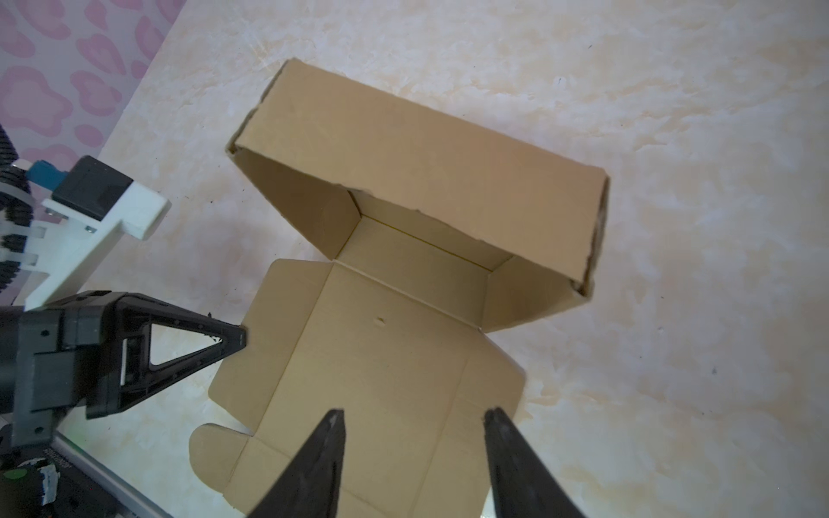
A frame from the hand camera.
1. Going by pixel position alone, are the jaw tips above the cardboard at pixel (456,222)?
no
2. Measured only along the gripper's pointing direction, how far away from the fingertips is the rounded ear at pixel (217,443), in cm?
10.0
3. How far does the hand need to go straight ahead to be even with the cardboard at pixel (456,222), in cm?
4.8
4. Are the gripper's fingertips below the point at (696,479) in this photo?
no
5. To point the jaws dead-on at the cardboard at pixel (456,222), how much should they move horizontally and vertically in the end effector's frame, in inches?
right 0.8 and up 1.9
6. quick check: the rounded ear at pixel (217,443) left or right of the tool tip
left
